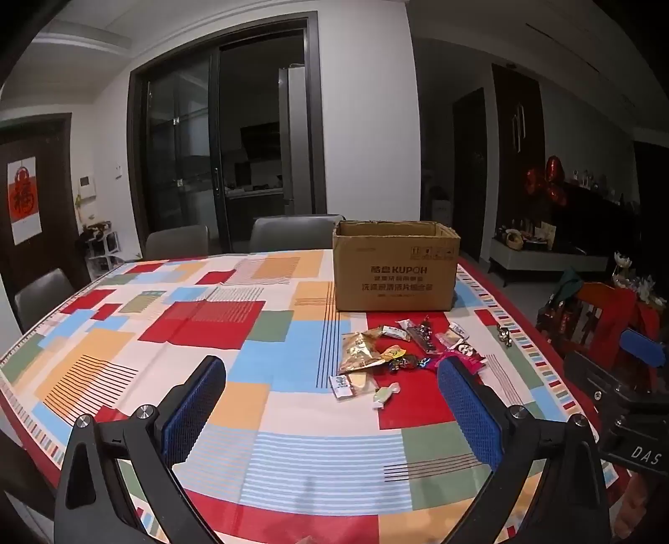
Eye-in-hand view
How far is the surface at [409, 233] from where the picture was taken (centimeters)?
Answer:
It's roughly 55.3 centimeters from the lens.
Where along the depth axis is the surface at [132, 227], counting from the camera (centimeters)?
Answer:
161.9 centimeters, roughly.
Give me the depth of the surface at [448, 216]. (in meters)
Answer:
Roughly 3.404 meters.
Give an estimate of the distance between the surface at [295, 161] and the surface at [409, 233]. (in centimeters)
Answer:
136.0 centimeters
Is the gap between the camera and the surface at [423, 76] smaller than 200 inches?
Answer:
yes
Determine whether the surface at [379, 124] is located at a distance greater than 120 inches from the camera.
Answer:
no
